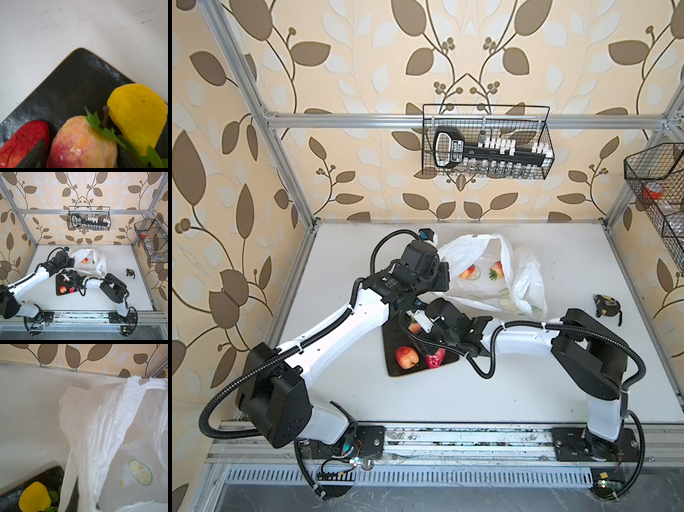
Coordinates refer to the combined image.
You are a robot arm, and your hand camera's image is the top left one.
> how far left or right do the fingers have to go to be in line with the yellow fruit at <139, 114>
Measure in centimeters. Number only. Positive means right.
+5.3
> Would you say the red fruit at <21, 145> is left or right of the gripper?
left
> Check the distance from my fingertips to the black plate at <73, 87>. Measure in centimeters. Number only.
7.7
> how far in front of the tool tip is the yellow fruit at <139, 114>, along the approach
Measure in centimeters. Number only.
0.6
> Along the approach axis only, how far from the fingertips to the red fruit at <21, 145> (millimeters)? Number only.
6
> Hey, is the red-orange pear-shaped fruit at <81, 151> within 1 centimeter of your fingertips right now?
Nope
